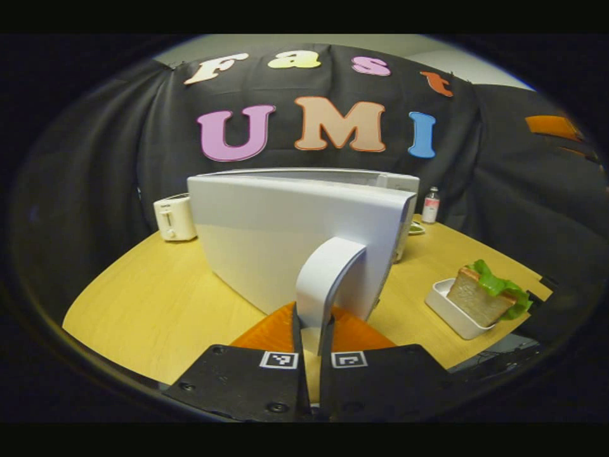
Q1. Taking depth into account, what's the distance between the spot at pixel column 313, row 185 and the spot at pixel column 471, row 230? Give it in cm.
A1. 108.0 centimeters

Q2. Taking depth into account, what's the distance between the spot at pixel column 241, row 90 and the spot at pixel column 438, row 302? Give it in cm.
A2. 90.5 centimeters

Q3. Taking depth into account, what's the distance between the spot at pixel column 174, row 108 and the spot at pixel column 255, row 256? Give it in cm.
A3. 84.3 centimeters

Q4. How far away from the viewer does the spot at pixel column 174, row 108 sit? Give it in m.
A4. 0.554 meters

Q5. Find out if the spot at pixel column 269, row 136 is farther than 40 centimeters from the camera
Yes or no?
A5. yes

